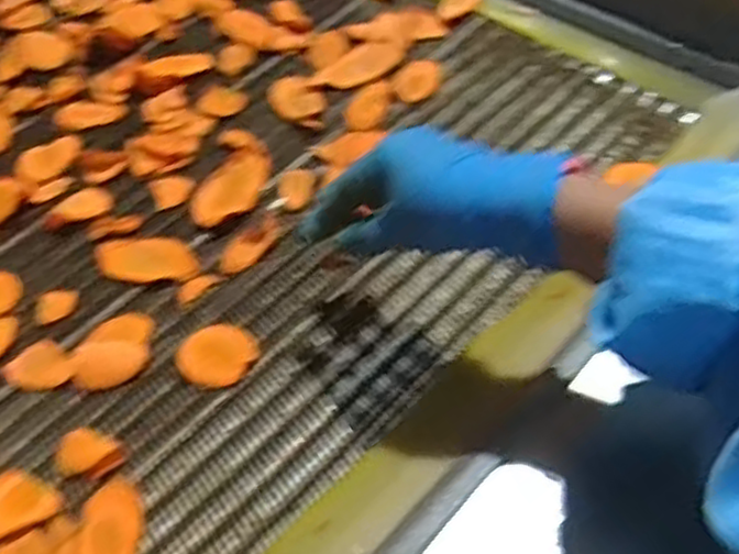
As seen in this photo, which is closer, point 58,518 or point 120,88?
point 58,518

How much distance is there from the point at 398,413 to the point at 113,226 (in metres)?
0.275

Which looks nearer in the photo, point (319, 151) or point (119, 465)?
point (119, 465)

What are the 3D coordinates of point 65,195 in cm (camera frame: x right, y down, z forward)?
(-25.0, -6.7, 63.7)

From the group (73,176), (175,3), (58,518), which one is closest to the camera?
(58,518)

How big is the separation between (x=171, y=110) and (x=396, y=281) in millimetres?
274

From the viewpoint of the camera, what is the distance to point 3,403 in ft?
1.702

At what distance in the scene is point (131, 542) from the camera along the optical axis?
0.465 metres

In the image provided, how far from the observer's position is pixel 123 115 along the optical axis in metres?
0.693

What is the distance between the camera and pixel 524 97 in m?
0.689

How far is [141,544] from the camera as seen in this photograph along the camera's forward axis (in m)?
0.465

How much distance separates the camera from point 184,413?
51.6cm

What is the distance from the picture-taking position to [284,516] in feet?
1.561

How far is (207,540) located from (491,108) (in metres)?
0.423

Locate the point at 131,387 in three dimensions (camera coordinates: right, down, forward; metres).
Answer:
(-0.161, 0.075, 0.529)

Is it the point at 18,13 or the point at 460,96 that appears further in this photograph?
the point at 18,13

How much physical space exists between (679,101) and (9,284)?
0.577 meters

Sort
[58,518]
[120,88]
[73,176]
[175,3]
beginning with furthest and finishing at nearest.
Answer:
[175,3], [120,88], [73,176], [58,518]

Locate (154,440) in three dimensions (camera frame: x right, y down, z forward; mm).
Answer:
(-139, 105, 505)

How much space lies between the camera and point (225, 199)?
609mm

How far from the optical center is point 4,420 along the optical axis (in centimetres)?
51.3

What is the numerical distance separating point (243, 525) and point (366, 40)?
0.459 metres

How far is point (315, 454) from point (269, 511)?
45 millimetres
